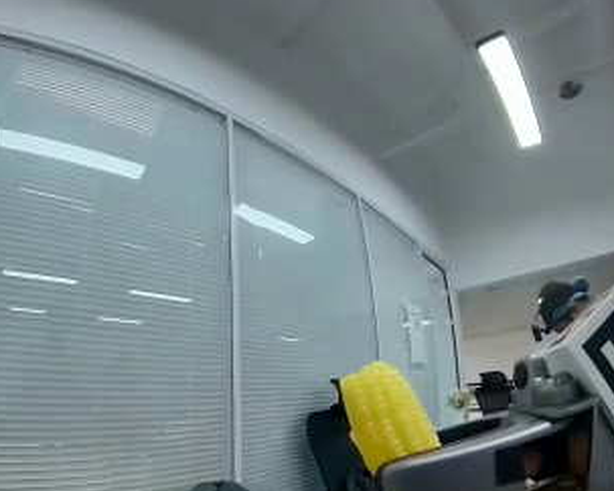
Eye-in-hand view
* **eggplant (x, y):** Not found.
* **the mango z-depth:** Not in this picture.
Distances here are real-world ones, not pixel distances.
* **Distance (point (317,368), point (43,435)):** 43.3in.
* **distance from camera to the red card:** Not visible.
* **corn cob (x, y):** (400,418)
